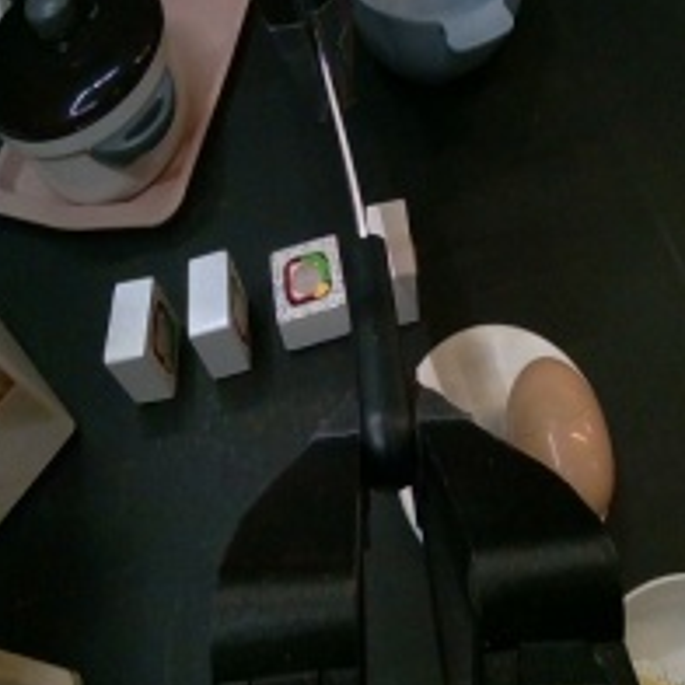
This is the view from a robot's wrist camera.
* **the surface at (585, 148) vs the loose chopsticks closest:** not in view
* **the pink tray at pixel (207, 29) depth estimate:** 42.3 centimeters
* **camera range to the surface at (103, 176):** 34.4 centimeters
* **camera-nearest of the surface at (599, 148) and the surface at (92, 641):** the surface at (92, 641)
